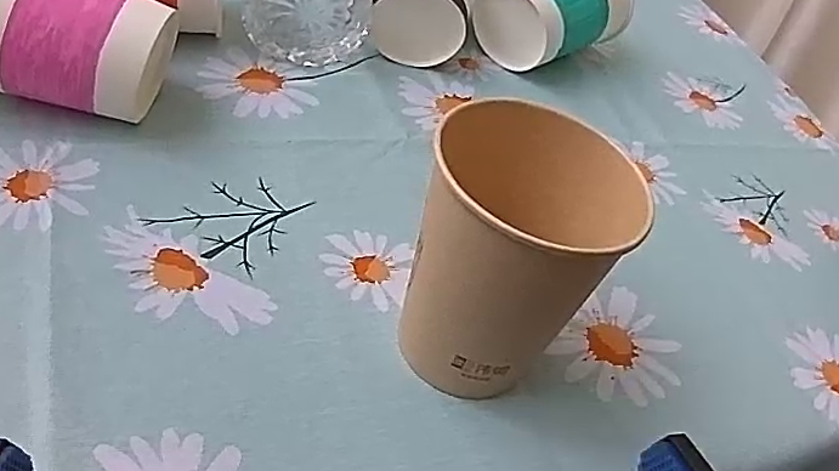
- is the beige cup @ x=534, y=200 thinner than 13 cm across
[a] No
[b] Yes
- b
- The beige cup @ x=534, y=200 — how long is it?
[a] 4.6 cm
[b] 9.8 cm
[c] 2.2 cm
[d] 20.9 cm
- b
